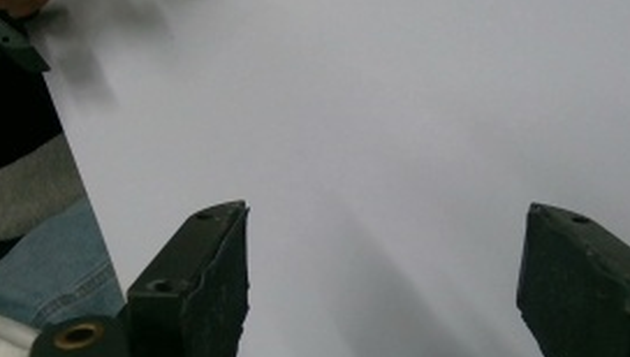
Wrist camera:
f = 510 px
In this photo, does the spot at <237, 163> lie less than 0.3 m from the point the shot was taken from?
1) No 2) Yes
2) Yes

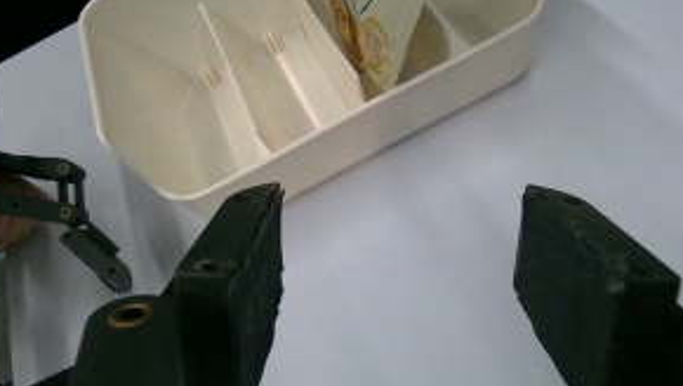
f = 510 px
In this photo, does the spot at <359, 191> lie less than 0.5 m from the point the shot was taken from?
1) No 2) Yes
2) Yes

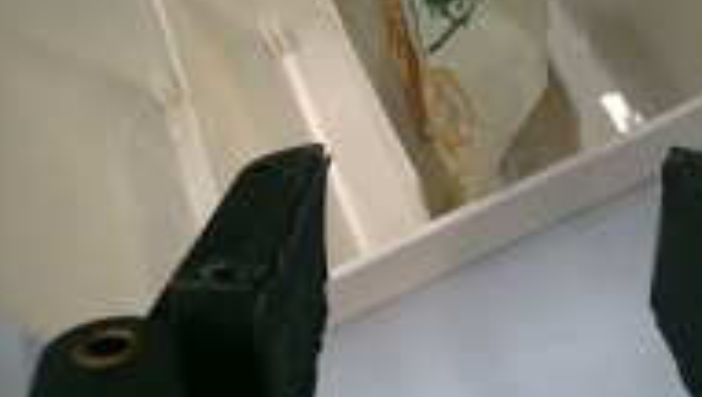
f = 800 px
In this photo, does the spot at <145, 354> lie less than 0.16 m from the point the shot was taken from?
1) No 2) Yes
2) Yes

